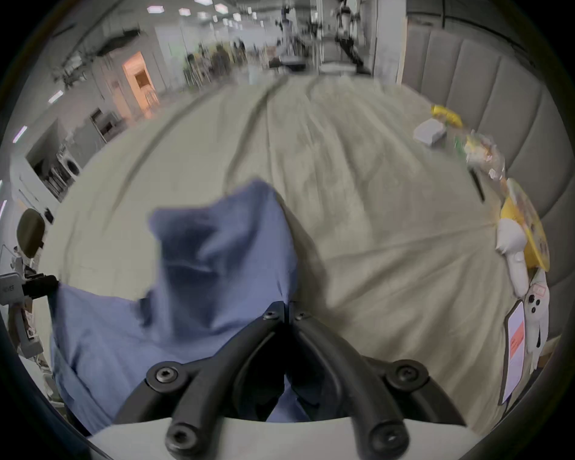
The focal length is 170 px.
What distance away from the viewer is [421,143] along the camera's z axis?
230 mm

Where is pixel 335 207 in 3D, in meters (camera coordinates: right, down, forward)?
(0.050, -0.023, 0.174)

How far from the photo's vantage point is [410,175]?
0.19 meters

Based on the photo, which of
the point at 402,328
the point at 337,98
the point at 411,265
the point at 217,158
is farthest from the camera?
the point at 337,98

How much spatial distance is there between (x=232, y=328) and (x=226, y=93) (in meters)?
0.66

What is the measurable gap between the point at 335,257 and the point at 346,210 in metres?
0.05

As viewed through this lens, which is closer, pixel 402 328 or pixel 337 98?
pixel 402 328

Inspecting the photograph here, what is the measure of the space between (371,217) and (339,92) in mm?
415

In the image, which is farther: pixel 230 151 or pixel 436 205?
pixel 230 151

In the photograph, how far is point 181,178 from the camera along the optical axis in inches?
8.84

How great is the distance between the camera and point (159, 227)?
145mm

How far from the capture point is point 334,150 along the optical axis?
22.1 cm

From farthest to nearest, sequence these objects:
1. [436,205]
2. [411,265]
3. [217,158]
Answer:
[217,158] > [436,205] > [411,265]

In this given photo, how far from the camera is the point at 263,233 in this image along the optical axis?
0.494ft

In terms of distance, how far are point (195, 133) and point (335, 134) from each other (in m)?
0.29

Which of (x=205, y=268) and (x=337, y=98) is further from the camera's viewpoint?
(x=337, y=98)

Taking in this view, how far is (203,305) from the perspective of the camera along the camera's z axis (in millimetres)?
130

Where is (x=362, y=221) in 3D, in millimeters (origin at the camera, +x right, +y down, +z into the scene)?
(76, -8, 163)

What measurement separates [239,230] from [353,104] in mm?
389

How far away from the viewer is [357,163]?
20.5 centimetres

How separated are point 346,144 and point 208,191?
0.678ft

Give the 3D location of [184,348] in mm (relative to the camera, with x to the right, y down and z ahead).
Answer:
(-88, 101, 107)

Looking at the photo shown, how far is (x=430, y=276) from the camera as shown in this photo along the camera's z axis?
12.7 cm
